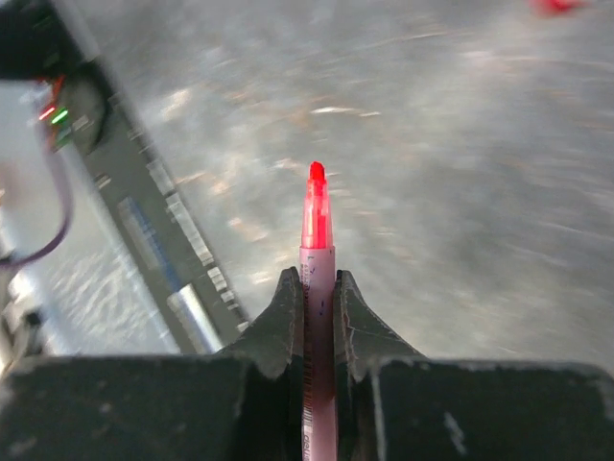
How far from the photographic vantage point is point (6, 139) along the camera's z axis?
577 mm

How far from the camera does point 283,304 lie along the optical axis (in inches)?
4.24

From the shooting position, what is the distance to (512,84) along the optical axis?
144mm

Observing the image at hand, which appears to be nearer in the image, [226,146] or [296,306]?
[296,306]

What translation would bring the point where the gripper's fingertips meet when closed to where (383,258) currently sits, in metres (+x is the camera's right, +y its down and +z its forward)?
(0.032, -0.003, 0.054)

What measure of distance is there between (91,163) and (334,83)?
30.2 cm

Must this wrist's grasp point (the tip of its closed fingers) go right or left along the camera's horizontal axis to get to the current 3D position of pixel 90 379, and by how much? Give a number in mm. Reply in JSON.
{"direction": "left", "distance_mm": 23}

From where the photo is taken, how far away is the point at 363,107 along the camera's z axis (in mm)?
190

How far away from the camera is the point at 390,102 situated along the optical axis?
17.9 centimetres

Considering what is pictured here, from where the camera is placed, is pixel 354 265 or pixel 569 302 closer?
pixel 569 302

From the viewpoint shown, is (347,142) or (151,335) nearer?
(347,142)

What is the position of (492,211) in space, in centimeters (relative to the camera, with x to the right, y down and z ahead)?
(7.4, -0.7, 16.1)

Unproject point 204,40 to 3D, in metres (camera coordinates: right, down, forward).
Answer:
(-0.061, -0.114, 0.253)

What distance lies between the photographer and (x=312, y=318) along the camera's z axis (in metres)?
0.102

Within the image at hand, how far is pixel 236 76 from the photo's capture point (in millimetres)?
241

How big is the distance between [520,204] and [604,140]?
0.034 meters

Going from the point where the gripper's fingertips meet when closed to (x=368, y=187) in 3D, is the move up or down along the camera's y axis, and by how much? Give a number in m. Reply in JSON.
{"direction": "up", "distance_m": 0.038}

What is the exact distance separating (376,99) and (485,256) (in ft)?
0.272

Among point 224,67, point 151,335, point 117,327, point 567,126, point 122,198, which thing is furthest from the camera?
point 117,327

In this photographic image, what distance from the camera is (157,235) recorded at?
354 millimetres

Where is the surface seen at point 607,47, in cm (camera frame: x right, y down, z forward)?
(9.4, -5.7, 12.4)

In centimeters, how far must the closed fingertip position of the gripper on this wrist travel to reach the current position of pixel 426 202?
6.3

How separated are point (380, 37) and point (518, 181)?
0.272 feet

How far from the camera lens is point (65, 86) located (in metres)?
0.385

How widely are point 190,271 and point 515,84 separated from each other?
0.268m

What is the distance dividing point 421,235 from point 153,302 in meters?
0.288

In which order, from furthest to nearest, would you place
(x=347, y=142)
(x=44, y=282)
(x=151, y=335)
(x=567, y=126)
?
(x=44, y=282)
(x=151, y=335)
(x=347, y=142)
(x=567, y=126)
